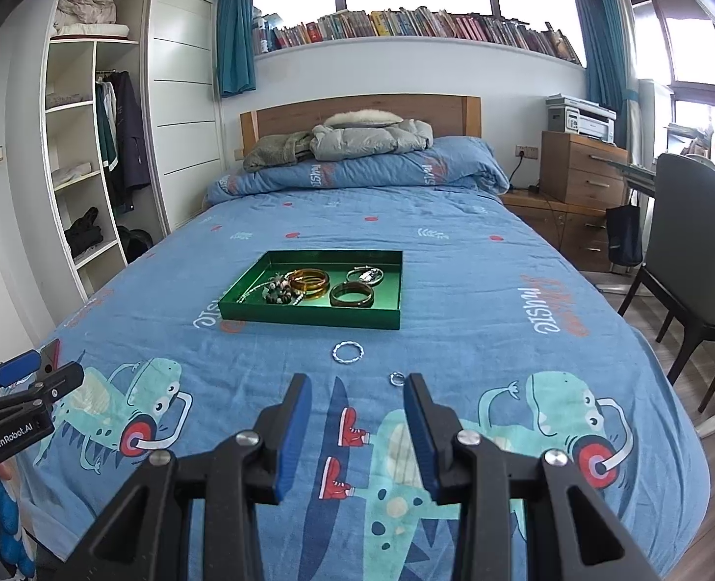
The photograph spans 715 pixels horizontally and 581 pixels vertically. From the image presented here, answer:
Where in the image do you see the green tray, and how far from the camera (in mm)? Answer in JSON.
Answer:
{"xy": [313, 317], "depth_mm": 448}

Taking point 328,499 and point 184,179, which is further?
point 184,179

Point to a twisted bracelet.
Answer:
[347, 352]

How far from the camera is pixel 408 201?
1126 mm

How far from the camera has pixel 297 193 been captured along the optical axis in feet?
4.64

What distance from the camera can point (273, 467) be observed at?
69 millimetres

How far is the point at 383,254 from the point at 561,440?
0.47m

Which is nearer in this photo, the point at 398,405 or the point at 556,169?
the point at 398,405

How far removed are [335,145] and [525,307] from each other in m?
1.21

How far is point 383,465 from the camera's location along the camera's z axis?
259 millimetres

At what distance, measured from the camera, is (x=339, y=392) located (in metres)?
0.34

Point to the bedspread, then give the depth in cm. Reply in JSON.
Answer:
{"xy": [460, 285], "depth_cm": 54.2}

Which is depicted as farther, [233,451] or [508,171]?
[508,171]

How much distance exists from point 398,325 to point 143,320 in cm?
50.2

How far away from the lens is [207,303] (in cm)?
53.7

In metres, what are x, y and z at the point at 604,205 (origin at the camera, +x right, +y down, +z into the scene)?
(1.517, -0.541, 1.331)

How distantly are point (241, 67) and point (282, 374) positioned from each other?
2.10 m

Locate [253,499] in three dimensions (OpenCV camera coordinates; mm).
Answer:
(-27, 54, 62)

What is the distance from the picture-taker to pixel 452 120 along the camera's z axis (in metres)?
1.59

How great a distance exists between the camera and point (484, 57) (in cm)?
137.0
